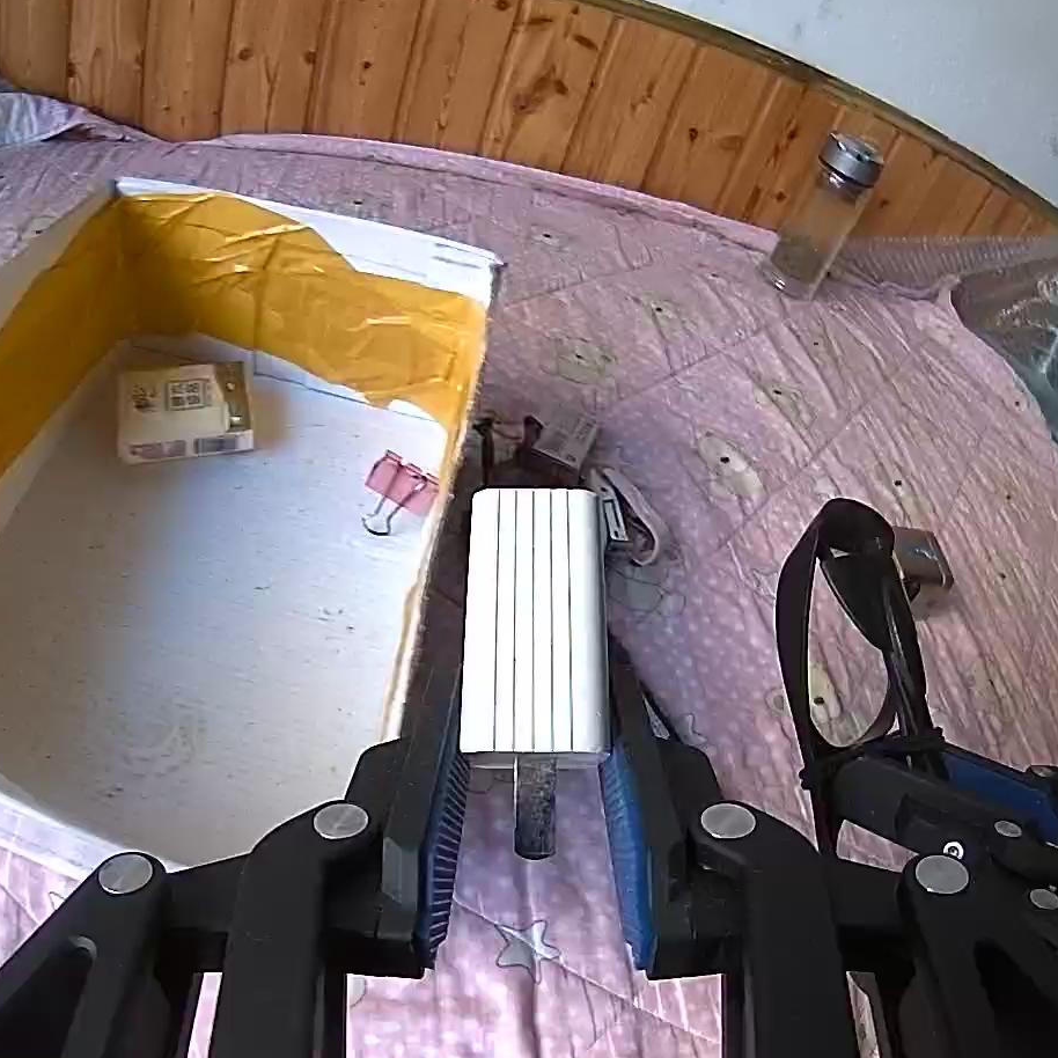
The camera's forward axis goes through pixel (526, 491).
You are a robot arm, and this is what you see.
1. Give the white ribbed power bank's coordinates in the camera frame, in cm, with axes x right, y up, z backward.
(0.1, -1.7, -10.2)
